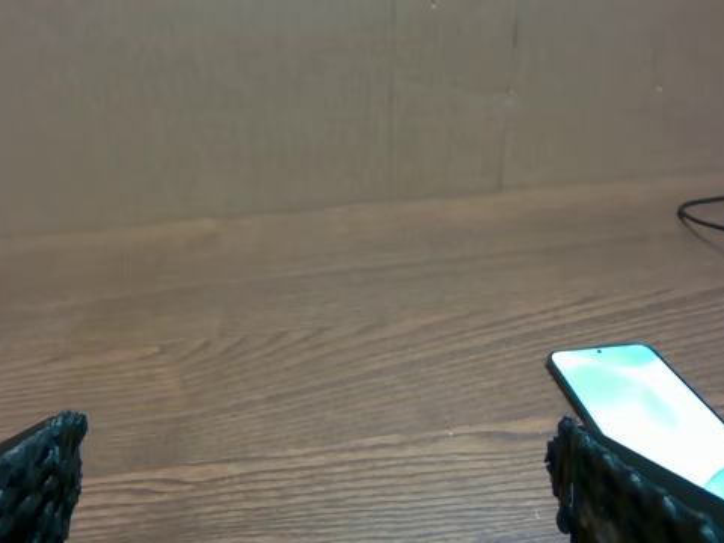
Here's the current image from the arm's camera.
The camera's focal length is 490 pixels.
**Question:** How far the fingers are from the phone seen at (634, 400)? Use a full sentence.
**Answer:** Measured from the fingertips, the phone seen at (634, 400) is 29.2 centimetres away.

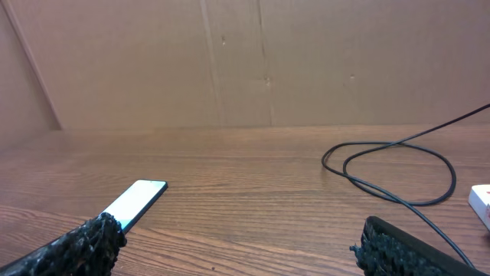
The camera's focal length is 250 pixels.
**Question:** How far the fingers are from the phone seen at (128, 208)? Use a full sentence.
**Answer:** Measured from the fingertips, the phone seen at (128, 208) is 38.5 centimetres away.

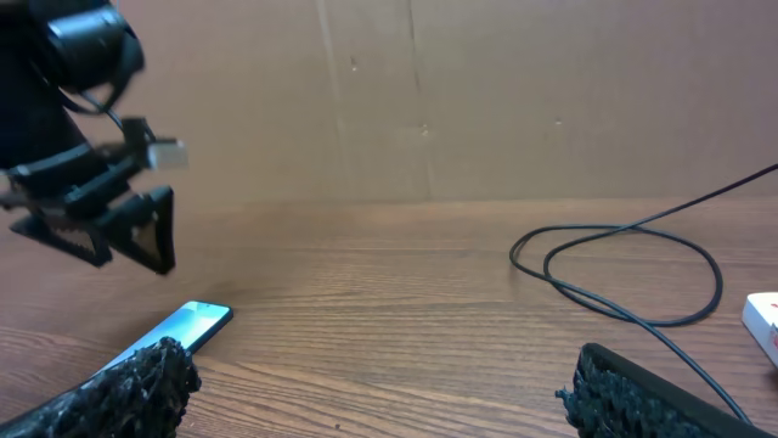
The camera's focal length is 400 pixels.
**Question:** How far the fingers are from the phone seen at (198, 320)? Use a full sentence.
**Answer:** Measured from the fingertips, the phone seen at (198, 320) is 40.4 centimetres away.

